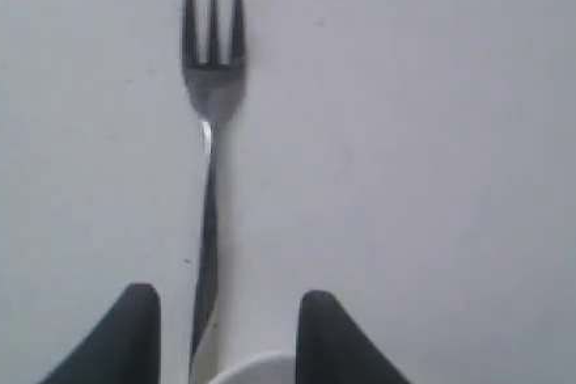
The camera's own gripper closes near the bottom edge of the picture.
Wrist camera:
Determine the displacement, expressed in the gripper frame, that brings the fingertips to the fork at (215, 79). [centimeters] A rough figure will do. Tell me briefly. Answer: 1 centimetre left, 3 centimetres up and 14 centimetres forward, gripper frame.
